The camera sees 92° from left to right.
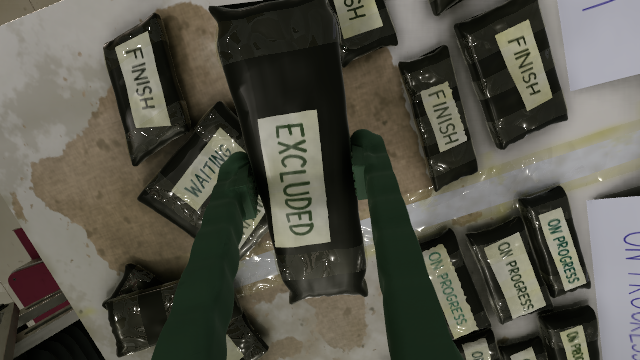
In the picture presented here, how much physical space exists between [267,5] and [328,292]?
14.5cm

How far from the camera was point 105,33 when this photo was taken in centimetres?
25.4

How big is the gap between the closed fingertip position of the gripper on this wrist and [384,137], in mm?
128

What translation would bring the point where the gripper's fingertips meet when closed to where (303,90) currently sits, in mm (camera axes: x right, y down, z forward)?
(2, -32, -30)

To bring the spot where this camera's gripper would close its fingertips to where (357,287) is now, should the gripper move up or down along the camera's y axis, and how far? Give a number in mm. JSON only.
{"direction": "down", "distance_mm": 69}

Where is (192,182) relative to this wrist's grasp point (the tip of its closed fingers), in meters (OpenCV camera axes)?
(-0.100, 0.012, 0.092)

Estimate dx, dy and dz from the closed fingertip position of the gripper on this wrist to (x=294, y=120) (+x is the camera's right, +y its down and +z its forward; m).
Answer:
(-0.003, -0.018, -0.028)

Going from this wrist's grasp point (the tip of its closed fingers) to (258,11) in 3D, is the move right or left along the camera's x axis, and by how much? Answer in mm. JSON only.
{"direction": "left", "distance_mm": 18}

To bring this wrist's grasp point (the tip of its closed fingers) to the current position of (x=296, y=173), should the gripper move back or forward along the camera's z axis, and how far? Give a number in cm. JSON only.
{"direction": "back", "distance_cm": 2.2}

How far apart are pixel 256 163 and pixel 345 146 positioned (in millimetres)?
45

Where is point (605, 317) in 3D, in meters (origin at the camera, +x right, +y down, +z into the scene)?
(0.301, 0.145, 0.325)

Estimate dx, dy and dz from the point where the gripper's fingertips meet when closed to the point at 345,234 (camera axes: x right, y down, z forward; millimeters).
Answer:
(22, 38, -12)

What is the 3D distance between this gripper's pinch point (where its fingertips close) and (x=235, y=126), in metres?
0.109

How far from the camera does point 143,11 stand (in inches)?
9.86

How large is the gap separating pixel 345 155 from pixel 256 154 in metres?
0.044

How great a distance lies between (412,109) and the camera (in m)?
0.267

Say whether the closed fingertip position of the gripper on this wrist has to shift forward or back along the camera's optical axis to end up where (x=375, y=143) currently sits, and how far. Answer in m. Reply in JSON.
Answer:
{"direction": "back", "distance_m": 0.018}

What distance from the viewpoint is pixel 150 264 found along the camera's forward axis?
0.305 m

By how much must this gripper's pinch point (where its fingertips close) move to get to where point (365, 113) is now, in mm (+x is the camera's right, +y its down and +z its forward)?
(49, -49, 100)

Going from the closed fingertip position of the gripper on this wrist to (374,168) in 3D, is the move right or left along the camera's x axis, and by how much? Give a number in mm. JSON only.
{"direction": "right", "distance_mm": 33}
